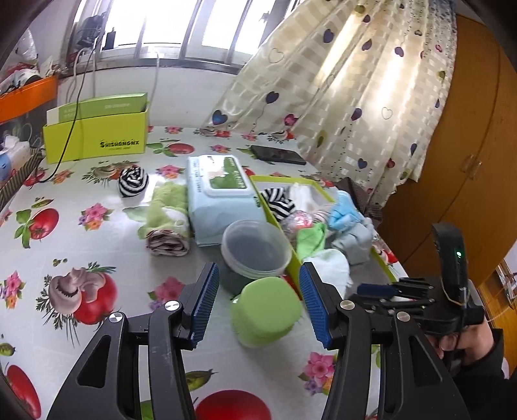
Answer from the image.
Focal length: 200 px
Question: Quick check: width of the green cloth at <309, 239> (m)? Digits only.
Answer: 0.043

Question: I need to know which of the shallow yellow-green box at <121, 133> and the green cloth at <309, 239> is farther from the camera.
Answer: shallow yellow-green box

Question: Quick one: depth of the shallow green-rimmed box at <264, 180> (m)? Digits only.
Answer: 0.356

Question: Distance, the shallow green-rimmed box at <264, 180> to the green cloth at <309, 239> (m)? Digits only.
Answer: 0.159

